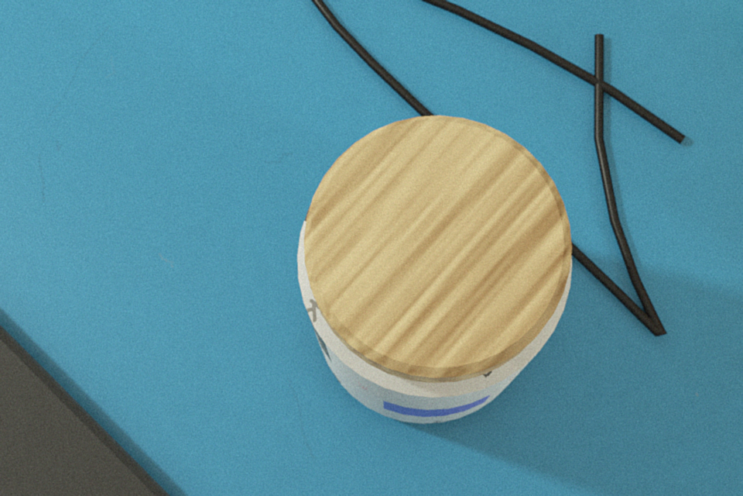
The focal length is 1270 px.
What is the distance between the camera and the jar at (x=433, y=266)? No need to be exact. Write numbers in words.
Eleven inches.
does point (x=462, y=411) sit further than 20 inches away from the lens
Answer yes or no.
No.
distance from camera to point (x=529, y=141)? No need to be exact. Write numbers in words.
Sixteen inches.
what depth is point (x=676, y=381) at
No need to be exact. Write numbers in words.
Fifteen inches.
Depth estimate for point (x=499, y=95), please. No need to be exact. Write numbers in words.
Sixteen inches.
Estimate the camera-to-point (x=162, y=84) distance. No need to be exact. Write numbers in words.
Sixteen inches.
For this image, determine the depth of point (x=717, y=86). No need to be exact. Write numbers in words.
Sixteen inches.
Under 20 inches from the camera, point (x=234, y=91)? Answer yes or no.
Yes.
